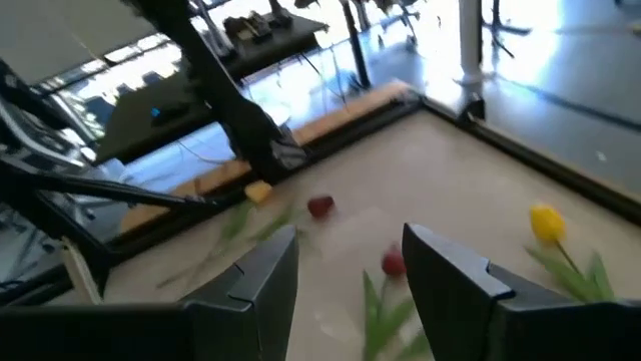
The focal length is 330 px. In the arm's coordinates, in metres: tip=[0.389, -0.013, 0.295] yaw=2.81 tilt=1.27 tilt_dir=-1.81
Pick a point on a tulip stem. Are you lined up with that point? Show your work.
Tulip stem: pixel (559, 247)
Spot straight below the gripper: below the picture
Offset right in the picture ~ 0.191 m
Offset up in the picture ~ 0.183 m
Picture right, in the arm's axes = (cos(yaw), sin(yaw)) = (cos(2.81), sin(2.81)) = (-0.946, 0.326)
Picture up, in the arm's axes = (-sin(yaw), cos(yaw)) = (-0.326, -0.946)
Move = offset right * picture right + offset up * picture up = 0.191 * (-0.946, 0.326) + 0.183 * (-0.326, -0.946) = (-0.240, -0.111) m
Target = tip + move = (0.389, -0.013) + (-0.240, -0.111) = (0.149, -0.124) m
Distance to move = sqrt((-0.240)**2 + (-0.111)**2) = 0.264 m
Lined up (within 0.02 m)? 0.264 >= 0.02, so no
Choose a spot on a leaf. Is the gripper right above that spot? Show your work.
Leaf: pixel (597, 275)
Spot straight below the gripper: below the picture
Offset right in the picture ~ 0.207 m
Offset up in the picture ~ 0.139 m
Picture right, in the arm's axes = (cos(yaw), sin(yaw)) = (cos(2.81), sin(2.81)) = (-0.946, 0.326)
Picture up, in the arm's axes = (-sin(yaw), cos(yaw)) = (-0.326, -0.946)
Move = offset right * picture right + offset up * picture up = 0.207 * (-0.946, 0.326) + 0.139 * (-0.326, -0.946) = (-0.241, -0.064) m
Target = tip + move = (0.389, -0.013) + (-0.241, -0.064) = (0.148, -0.077) m
Distance to move = sqrt((-0.241)**2 + (-0.064)**2) = 0.249 m
Lined up (within 0.02 m)? 0.249 >= 0.02, so no
